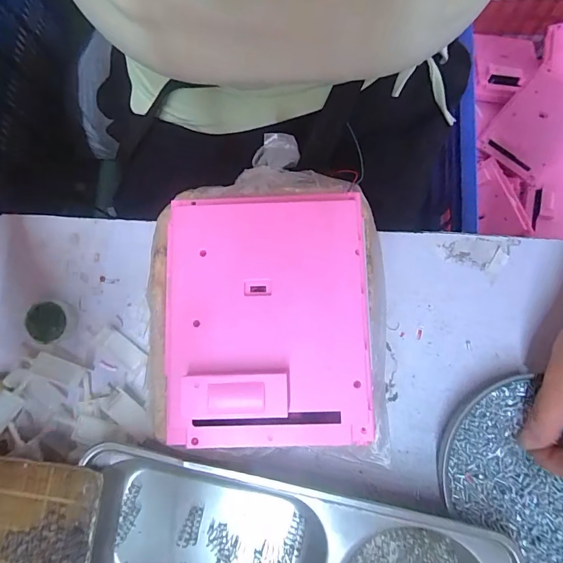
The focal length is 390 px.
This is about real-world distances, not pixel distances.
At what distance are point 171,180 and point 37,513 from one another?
27.7 centimetres

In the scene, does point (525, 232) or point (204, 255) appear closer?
point (204, 255)

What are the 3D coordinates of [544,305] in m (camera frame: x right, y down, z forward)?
(0.198, 0.018, 0.297)

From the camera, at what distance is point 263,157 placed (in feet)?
0.979

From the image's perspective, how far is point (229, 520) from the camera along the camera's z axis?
0.280 meters

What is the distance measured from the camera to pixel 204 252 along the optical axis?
0.250m

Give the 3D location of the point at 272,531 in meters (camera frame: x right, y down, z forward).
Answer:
(-0.006, 0.175, 0.276)

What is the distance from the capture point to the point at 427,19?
0.700 feet

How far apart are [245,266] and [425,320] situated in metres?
0.146

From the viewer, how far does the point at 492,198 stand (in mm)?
697

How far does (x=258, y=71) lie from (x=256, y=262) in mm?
115

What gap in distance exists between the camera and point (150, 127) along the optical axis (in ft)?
1.205

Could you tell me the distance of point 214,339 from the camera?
24.1 centimetres

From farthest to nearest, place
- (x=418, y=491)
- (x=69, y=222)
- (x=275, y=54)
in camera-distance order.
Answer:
(x=69, y=222), (x=418, y=491), (x=275, y=54)

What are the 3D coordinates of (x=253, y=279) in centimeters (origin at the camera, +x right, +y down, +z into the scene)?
(-1.8, -0.1, 24.8)

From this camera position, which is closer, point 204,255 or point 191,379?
point 191,379

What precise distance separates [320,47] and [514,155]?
62.8 cm

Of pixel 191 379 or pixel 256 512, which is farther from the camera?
pixel 256 512

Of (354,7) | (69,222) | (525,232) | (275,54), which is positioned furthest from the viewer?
(525,232)

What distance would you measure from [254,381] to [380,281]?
0.364 ft

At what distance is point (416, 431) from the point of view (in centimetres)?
28.5

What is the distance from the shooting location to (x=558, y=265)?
303 mm

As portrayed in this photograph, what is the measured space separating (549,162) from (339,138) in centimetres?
54.5
